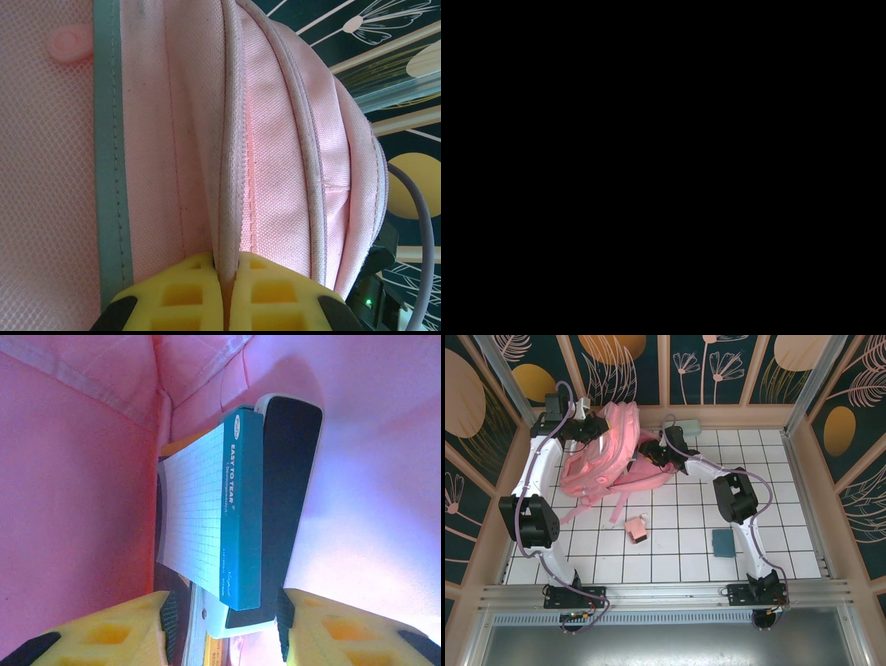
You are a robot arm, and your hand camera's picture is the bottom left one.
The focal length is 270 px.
If I'm looking through this camera, how far away is the surface at (83, 634)?
A: 110mm
B: 64mm
Answer:
B: 64mm
So how far away from us is the surface at (95, 635) in this picture?
A: 68mm
B: 143mm
C: 300mm
D: 32mm
Answer:
A: 68mm
Camera-to-surface at (163, 642) range?
A: 19mm
B: 39mm
C: 9mm
D: 80mm
Answer:
D: 80mm
